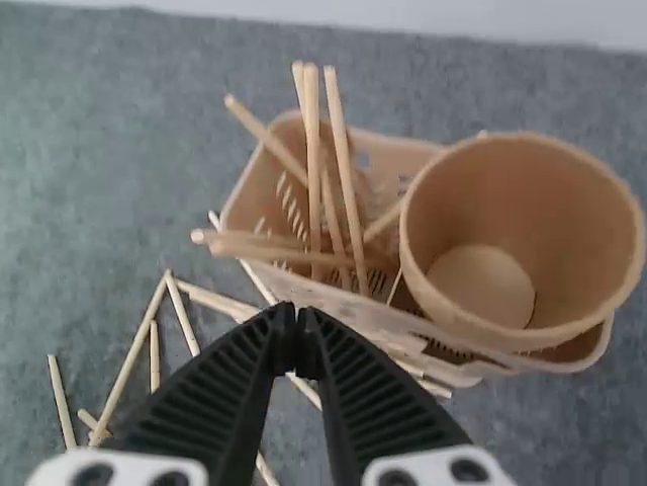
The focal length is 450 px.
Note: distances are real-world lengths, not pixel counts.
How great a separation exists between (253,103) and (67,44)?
20.6 cm

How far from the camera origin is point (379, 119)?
38.4 centimetres

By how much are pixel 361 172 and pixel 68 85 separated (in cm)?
34.3

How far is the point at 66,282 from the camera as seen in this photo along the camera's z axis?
0.34m

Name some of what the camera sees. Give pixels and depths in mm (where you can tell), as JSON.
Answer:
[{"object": "basket", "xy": [257, 203], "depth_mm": 201}, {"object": "standing chopsticks", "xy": [326, 143], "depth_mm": 212}, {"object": "cup", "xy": [527, 203]}]

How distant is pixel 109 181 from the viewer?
37.7cm

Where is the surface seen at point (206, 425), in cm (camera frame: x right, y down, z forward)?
(-2.3, 3.4, 8.5)

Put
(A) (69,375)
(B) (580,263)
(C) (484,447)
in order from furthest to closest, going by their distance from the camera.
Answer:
(A) (69,375) → (C) (484,447) → (B) (580,263)

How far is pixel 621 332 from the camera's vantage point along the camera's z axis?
30.4 cm

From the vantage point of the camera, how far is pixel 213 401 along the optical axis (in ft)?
0.30

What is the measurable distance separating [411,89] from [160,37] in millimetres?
246

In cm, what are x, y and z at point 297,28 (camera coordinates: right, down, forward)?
(-3.3, -20.2, 43.0)

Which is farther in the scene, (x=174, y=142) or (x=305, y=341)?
(x=174, y=142)

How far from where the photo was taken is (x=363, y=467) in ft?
0.26

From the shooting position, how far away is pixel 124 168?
381mm

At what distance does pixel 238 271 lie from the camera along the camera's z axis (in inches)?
13.33

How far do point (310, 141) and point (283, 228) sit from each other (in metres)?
0.05

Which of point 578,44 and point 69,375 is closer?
point 69,375
